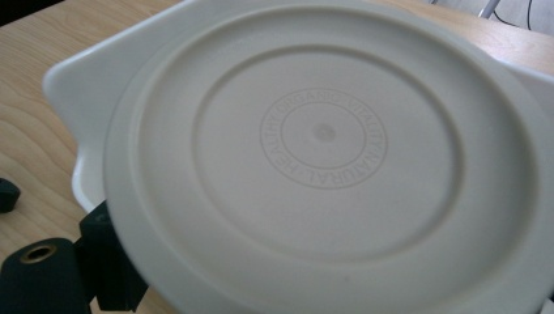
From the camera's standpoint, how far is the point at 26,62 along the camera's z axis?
0.886 feet

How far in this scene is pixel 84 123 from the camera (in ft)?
0.43

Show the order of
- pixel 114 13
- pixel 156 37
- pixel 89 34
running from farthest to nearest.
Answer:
pixel 114 13, pixel 89 34, pixel 156 37

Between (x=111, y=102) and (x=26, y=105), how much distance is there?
0.516 ft

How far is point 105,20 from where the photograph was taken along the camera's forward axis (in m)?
0.32

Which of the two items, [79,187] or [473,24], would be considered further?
[473,24]

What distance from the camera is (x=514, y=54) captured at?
28.1 cm

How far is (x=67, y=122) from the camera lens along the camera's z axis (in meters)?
0.13

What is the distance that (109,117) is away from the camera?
0.14 metres

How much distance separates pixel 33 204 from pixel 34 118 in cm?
8.5

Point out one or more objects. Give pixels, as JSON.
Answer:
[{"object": "round cream plate", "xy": [327, 157]}]

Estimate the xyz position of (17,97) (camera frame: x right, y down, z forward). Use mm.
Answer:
(-220, -50, 240)

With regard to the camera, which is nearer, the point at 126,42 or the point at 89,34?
the point at 126,42

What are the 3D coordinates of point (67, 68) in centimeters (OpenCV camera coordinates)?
(-8.7, -3.7, 11.7)

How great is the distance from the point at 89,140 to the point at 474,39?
359 mm

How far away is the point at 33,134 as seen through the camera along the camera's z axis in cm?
21.5

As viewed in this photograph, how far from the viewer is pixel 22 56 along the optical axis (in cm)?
27.5

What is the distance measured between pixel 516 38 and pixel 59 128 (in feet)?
1.45
